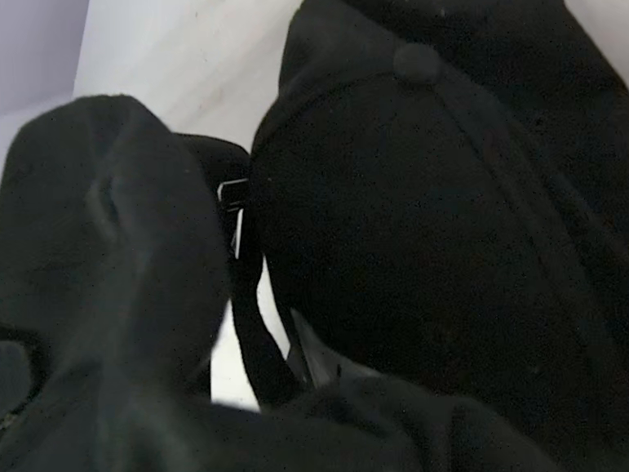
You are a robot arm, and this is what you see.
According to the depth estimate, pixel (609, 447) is 14 centimeters from the camera.
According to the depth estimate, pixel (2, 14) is 56 centimeters from the camera.
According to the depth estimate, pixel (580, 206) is 15 centimeters from the camera.
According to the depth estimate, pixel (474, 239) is 15 centimeters from the camera.
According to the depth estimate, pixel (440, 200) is 16 centimeters from the camera.
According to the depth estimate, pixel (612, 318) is 15 centimeters from the camera.
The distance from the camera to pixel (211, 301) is 12 centimeters.
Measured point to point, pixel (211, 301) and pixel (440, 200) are 8 centimeters apart.
